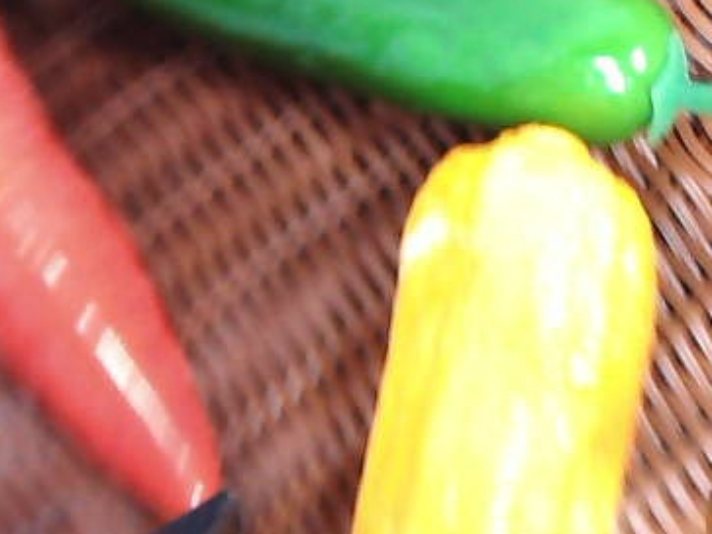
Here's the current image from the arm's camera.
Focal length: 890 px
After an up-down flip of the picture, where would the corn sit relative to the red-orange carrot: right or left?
right
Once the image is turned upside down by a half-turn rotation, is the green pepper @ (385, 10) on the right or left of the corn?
right
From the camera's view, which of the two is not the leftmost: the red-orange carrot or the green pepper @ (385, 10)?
the green pepper
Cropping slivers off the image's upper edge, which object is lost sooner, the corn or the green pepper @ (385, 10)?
the green pepper
